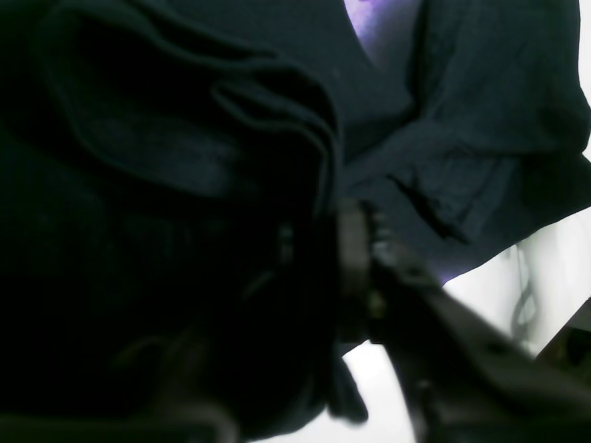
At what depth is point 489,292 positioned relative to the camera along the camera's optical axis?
0.257m

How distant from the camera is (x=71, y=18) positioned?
4.06 inches

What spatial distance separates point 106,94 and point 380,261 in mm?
99

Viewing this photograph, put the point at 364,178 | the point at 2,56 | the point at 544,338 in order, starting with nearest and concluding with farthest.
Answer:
1. the point at 2,56
2. the point at 364,178
3. the point at 544,338

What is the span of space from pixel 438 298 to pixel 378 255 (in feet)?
0.070

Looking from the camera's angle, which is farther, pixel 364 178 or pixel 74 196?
pixel 364 178

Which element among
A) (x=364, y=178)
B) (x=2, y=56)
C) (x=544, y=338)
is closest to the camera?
(x=2, y=56)

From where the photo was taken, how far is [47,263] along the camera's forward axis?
0.352ft

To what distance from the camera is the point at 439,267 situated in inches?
7.77

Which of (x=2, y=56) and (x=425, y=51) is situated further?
(x=425, y=51)

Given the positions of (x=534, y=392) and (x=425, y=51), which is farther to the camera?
(x=425, y=51)

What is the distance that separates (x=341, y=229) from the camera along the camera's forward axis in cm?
9.7

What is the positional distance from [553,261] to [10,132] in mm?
402

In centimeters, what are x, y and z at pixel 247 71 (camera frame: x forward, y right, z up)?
(12.2, -1.7, 5.4)

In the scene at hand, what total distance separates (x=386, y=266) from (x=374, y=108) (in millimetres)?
106

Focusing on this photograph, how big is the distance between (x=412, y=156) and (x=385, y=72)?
0.157 ft

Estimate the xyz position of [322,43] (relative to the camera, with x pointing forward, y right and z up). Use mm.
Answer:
(150, 13, 80)

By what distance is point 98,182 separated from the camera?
0.111 meters

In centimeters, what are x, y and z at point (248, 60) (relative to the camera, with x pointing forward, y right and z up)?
(12.2, -1.6, 5.8)

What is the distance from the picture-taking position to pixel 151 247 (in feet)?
0.388

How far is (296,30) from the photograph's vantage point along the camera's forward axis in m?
0.145

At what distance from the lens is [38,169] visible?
0.106 metres

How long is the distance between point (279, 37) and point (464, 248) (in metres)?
0.161
